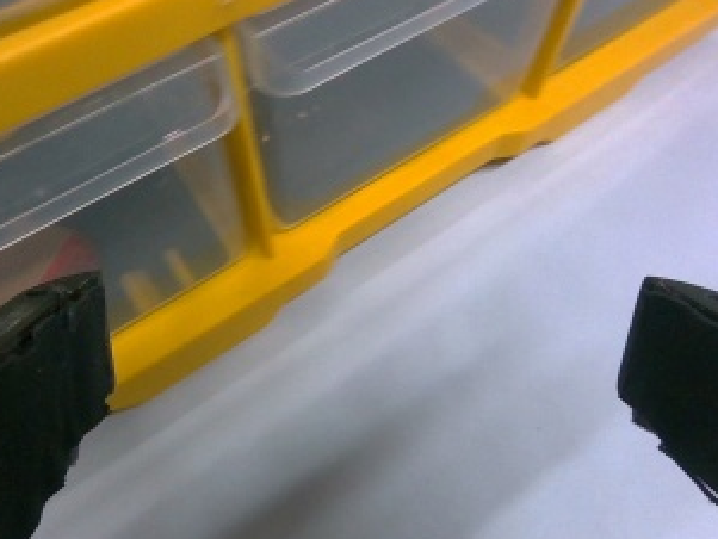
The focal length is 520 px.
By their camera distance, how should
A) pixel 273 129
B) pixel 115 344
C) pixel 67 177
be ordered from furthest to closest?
pixel 115 344 > pixel 273 129 > pixel 67 177

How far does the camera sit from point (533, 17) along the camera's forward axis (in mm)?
168

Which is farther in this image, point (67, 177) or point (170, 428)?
point (170, 428)

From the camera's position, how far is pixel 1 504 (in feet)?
0.19

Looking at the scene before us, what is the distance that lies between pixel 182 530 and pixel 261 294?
0.07m

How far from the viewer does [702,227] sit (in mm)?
208

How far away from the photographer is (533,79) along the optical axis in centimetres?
19.8

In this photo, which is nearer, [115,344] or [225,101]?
[225,101]

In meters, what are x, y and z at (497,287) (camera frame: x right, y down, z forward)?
(0.049, 0.006, 0.190)

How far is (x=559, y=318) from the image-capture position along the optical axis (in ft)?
0.61

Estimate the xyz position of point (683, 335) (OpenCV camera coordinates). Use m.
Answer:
(0.042, 0.008, 0.070)

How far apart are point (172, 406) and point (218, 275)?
4.5 centimetres

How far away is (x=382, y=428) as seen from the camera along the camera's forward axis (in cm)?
16.3

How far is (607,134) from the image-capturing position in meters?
0.23

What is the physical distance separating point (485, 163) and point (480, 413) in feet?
0.31

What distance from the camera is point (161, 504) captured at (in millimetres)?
148

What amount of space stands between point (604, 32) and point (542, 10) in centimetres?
5.8

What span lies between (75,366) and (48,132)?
0.132ft

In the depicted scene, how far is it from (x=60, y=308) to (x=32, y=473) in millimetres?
23

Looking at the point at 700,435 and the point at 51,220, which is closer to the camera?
the point at 700,435

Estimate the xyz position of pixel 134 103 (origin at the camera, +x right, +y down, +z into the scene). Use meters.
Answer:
(-0.040, -0.030, 0.090)

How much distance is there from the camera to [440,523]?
15.1 centimetres

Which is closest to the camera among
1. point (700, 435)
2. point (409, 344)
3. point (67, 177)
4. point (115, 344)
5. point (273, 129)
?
point (700, 435)
